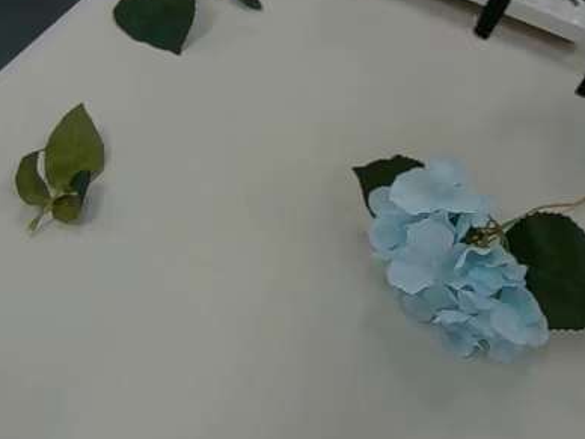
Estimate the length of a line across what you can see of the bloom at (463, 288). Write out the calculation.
True span ≈ 16.6 cm
Endpoints: (406, 172), (499, 359)
Span in pixels = √((499 − 406)² + (359 − 172)²) = 209 px
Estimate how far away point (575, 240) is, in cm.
44.7
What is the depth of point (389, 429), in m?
0.421
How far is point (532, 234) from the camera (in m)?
0.447
